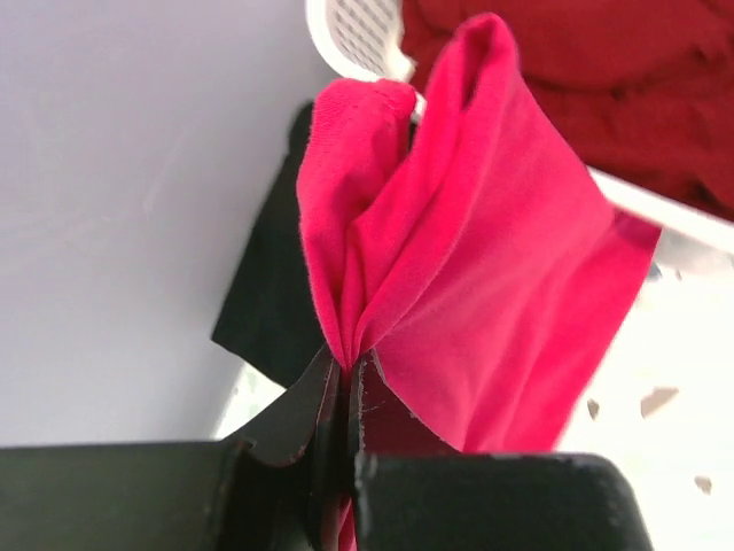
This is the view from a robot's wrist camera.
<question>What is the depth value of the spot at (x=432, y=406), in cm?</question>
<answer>15.8</answer>
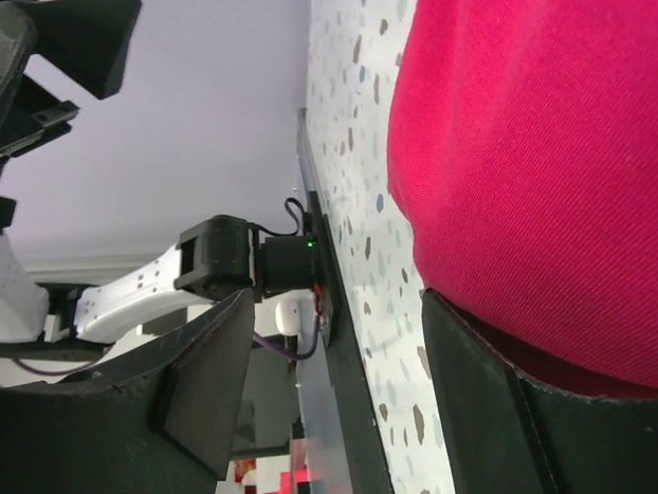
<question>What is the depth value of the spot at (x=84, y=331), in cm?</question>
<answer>49.5</answer>
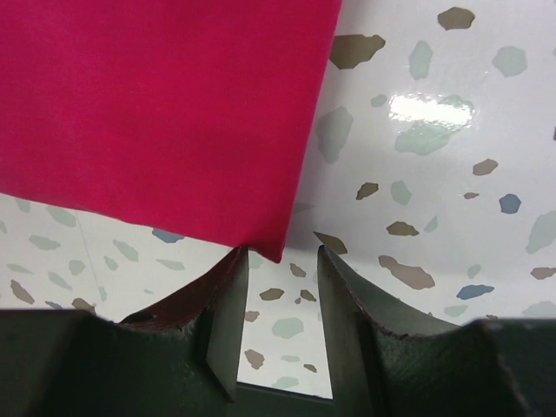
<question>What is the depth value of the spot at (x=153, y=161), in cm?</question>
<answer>13.6</answer>
